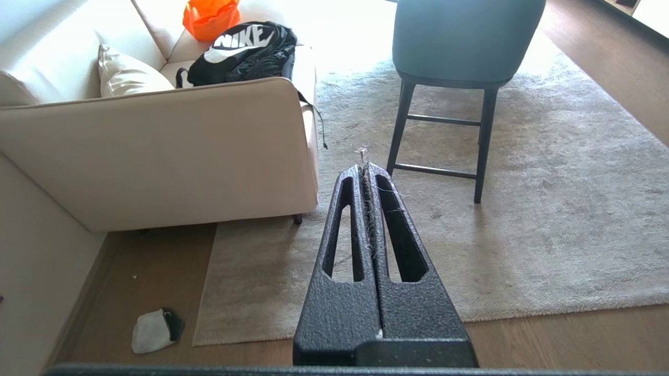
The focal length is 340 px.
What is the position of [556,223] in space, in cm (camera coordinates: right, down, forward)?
(83.2, 12.0, 125.4)

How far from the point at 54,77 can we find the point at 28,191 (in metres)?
0.35

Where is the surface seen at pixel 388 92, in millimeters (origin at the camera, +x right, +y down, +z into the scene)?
(299, -558, 1890)

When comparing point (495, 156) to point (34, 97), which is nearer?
point (34, 97)

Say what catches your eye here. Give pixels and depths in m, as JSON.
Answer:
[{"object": "floor", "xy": [130, 261], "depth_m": 1.308}, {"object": "cloth", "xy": [149, 332], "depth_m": 1.076}]

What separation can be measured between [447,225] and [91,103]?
1.18m

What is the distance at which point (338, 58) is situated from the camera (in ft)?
7.20

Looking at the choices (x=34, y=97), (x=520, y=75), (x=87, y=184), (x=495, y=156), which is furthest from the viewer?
(x=520, y=75)

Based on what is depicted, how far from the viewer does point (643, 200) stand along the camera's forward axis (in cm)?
129.9

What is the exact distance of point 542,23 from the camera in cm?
230.7

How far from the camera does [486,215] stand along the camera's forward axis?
130.1cm

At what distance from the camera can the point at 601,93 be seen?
1737 mm

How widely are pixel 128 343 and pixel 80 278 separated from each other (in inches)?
11.57

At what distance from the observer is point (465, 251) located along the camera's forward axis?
120.7cm

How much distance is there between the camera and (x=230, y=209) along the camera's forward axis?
1.16m

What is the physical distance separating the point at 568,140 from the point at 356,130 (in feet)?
3.24

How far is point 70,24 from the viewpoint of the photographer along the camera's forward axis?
1.03 meters

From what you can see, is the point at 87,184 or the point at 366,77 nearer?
the point at 87,184
